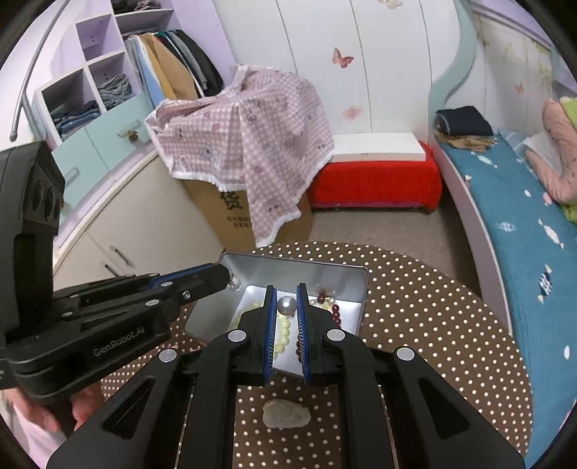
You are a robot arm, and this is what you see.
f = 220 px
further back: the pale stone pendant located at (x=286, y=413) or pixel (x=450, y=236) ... pixel (x=450, y=236)
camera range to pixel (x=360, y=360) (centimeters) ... 6.4
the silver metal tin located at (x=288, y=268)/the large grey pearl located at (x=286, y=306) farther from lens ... silver metal tin
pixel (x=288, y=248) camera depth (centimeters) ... 30.1
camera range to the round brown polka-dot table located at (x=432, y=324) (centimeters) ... 17.7
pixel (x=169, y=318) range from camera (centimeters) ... 9.7
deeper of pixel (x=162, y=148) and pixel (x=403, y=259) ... pixel (x=162, y=148)
